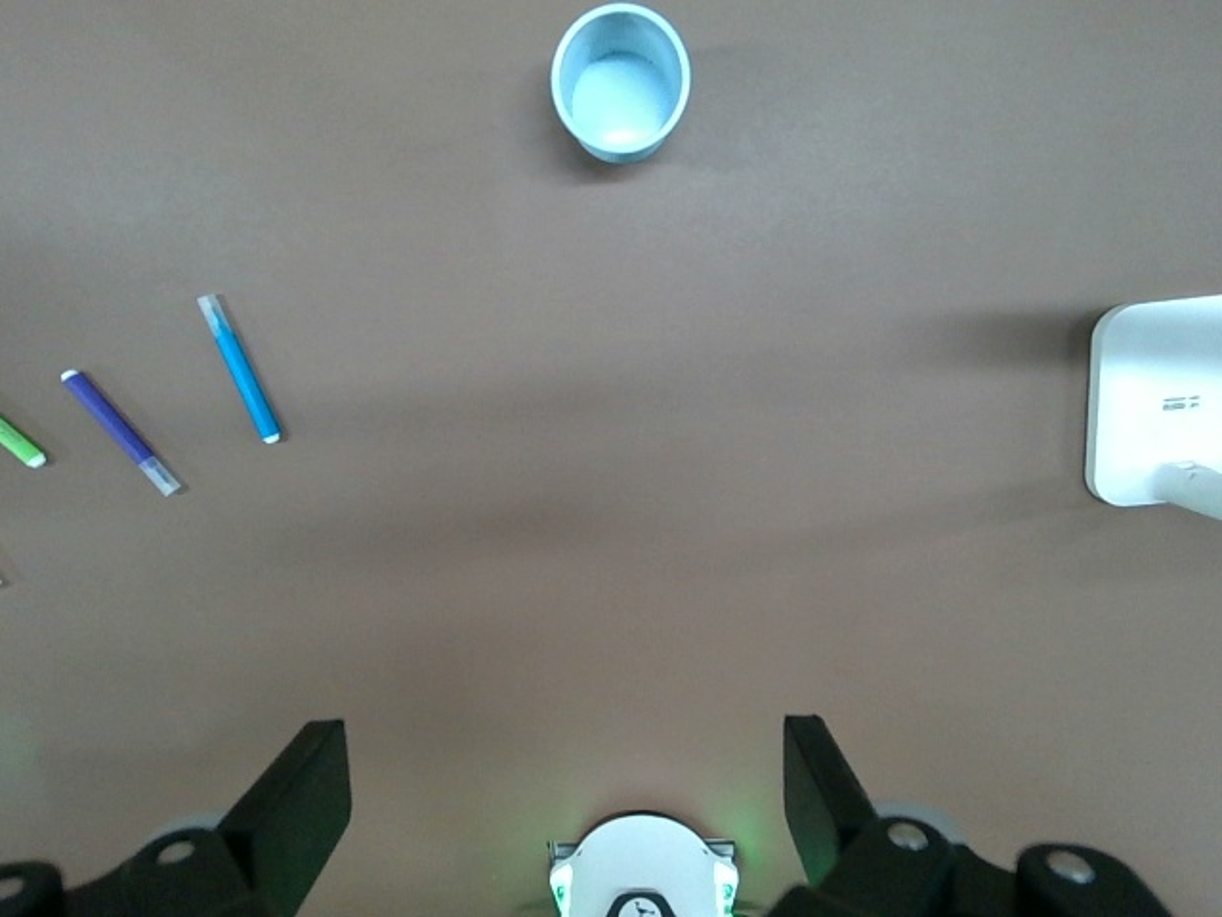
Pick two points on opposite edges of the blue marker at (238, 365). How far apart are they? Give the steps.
Real span ≈ 13.2 cm
Edge pixels: (206, 296), (274, 442)
Span in the image = sqrt((274 - 206)^2 + (442 - 296)^2) = 161 px
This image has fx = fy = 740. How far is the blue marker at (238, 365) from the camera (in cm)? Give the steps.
Depth = focal length * real span / span in the image = 740 * 13.2 / 161 = 60.7 cm
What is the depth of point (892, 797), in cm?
71.8
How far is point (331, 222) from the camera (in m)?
0.597
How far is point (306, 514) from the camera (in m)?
0.664
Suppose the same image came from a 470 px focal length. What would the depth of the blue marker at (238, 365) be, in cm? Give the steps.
Depth = focal length * real span / span in the image = 470 * 13.2 / 161 = 38.5 cm
